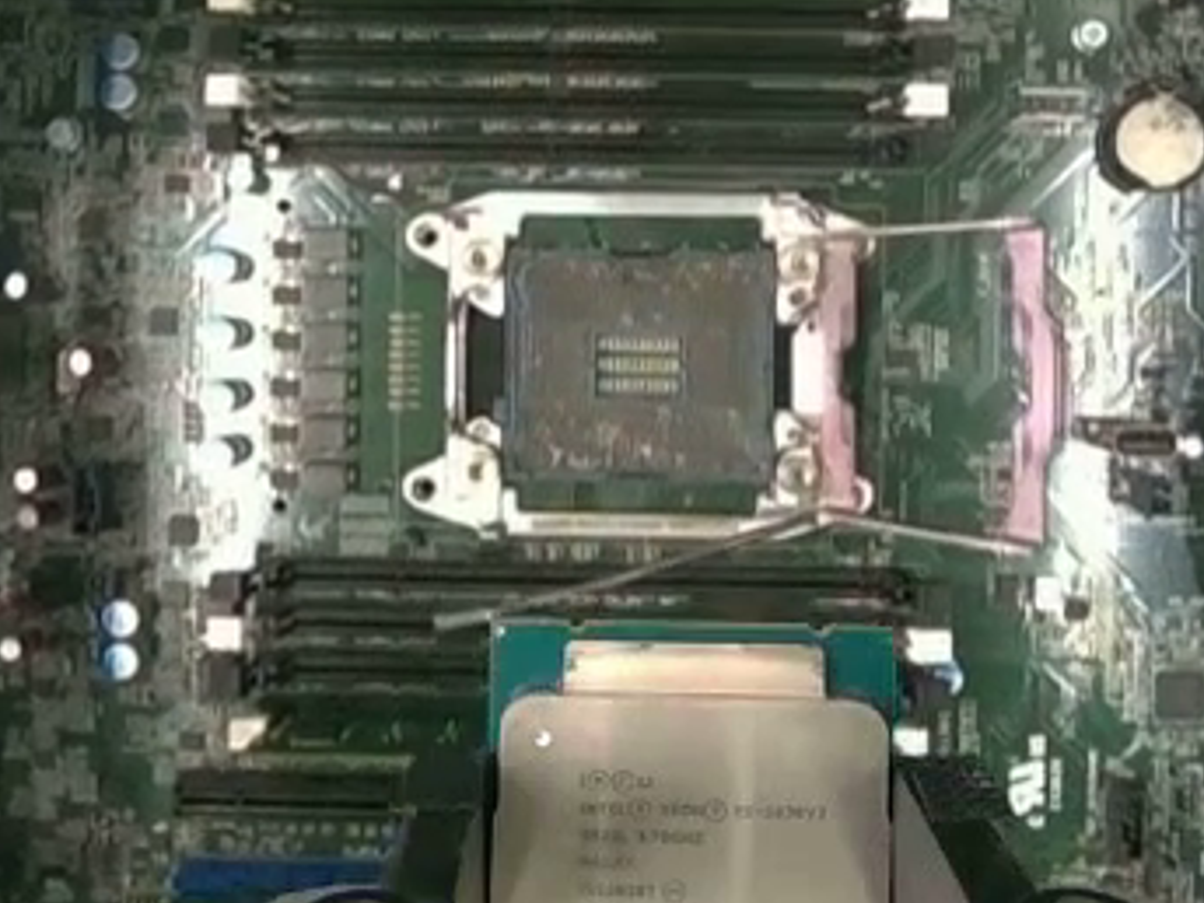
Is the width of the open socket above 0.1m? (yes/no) No
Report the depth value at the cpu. 0.147m
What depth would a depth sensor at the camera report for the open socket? 0.307m
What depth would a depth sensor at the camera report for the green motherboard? 0.308m
